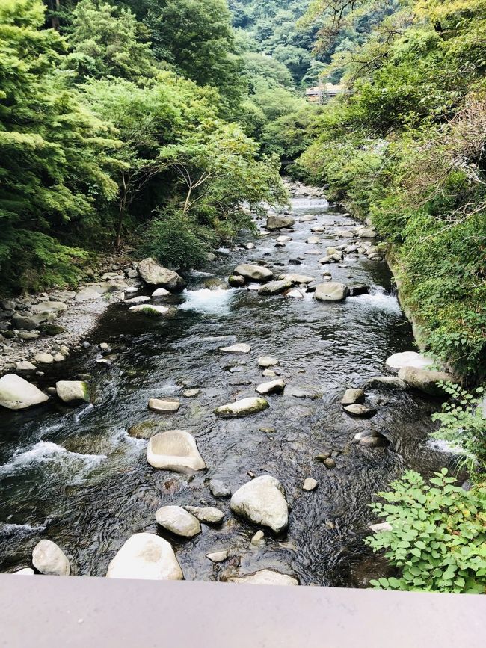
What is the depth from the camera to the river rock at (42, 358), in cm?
762.9
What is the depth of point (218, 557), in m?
3.721
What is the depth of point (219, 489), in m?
4.531
